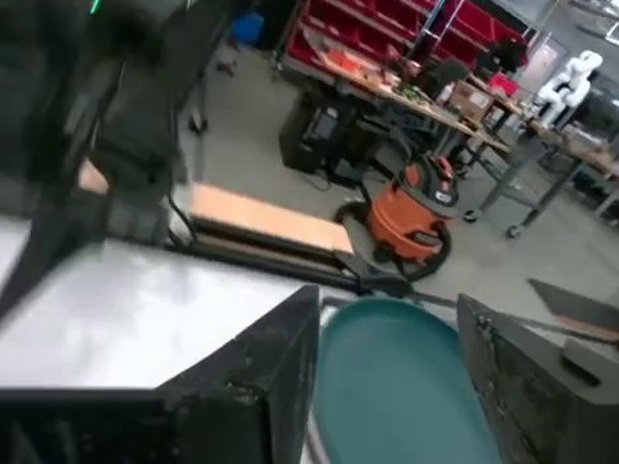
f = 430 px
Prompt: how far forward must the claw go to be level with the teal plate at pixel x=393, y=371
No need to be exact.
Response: 19 centimeters.

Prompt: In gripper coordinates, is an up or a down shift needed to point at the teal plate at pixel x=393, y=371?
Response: Down.

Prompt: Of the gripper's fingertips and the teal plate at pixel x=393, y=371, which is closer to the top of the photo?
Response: The gripper's fingertips.

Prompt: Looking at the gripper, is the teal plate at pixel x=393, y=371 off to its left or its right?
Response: Right.

